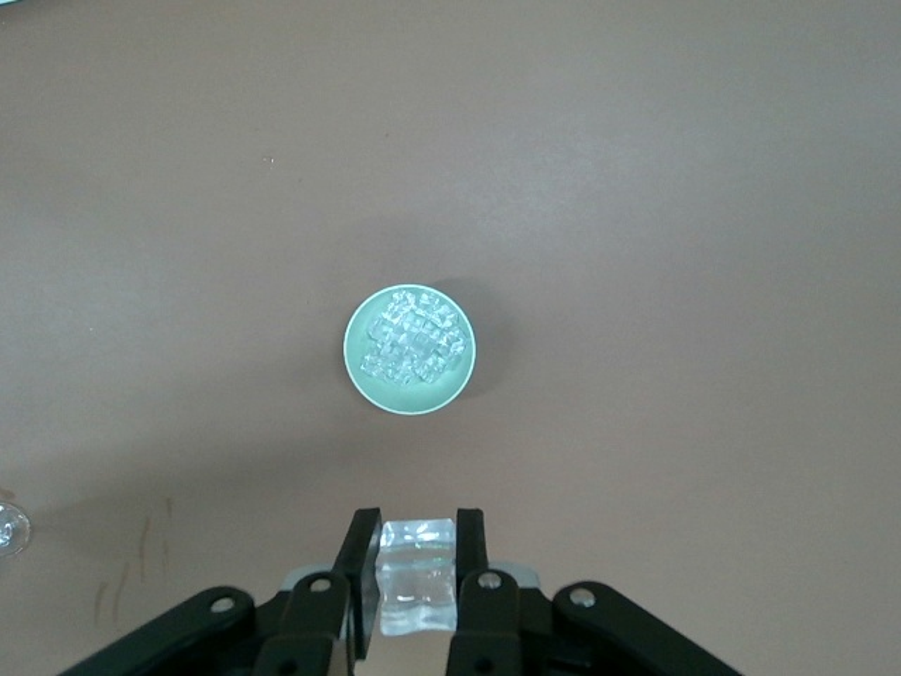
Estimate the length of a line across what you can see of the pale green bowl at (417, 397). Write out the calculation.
True size: about 13.5 cm
Edge pixels: (344, 349), (475, 349)
Apparent size = 475 - 344 = 131 px
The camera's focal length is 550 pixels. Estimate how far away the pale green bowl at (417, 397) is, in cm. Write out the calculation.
Depth = focal length * true size / apparent size = 550 * 13.5 / 131 = 56.7 cm
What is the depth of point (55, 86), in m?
0.577
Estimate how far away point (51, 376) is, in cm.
62.5
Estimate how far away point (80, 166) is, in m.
0.589
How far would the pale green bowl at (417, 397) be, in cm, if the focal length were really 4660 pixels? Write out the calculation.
Depth = focal length * true size / apparent size = 4660 * 13.5 / 131 = 480.2 cm
